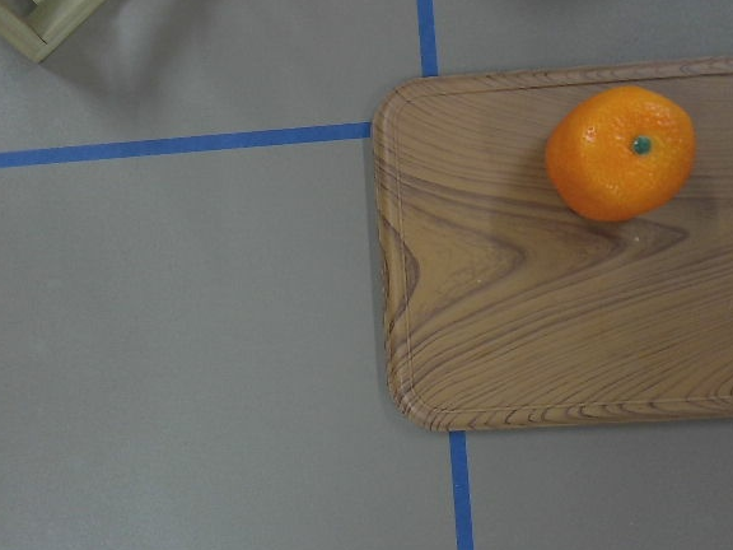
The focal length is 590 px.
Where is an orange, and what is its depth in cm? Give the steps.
Location: (620, 150)
Edges: (593, 95), (651, 211)
Apparent size = √((651 − 593)² + (211 − 95)²) = 130 px
Real size ≈ 6.8 cm
Distance from the camera = focal length × real size / apparent size = 590 × 6.8 / 130 = 30.9 cm
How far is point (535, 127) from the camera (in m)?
0.356
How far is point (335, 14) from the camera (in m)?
0.378
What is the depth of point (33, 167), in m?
0.384
